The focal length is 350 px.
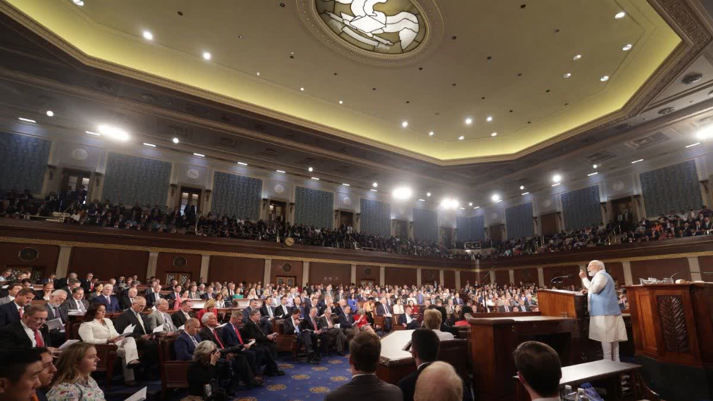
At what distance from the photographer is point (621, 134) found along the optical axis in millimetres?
12633

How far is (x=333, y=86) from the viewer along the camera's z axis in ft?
39.9

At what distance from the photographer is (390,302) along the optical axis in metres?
11.1

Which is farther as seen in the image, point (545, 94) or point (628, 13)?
point (545, 94)

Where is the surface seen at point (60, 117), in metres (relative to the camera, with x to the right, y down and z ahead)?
(-10.18, -2.84, 12.06)

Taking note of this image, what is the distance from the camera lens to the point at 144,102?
1119 cm

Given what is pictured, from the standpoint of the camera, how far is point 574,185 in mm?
17469

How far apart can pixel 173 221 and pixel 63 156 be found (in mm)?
4415

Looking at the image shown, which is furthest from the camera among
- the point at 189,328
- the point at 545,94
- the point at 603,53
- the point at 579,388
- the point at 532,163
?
the point at 532,163

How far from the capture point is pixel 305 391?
4422 millimetres

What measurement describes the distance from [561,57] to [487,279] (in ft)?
40.2

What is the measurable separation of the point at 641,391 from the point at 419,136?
13.7m

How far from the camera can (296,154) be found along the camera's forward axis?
587 inches

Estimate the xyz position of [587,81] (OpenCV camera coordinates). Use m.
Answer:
(7.48, -3.87, 11.35)

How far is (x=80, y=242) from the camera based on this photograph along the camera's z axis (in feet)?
35.0

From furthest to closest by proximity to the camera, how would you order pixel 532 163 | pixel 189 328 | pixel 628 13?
pixel 532 163 > pixel 628 13 > pixel 189 328

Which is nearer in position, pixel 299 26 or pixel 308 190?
pixel 299 26

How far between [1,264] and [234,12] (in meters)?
9.44

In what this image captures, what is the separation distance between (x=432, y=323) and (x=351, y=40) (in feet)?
29.8

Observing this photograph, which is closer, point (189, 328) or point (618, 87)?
point (189, 328)

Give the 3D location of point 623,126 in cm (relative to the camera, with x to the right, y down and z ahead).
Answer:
(921, -256, 1208)

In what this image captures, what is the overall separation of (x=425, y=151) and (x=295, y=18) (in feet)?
29.4

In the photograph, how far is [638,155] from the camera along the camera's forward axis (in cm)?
1461
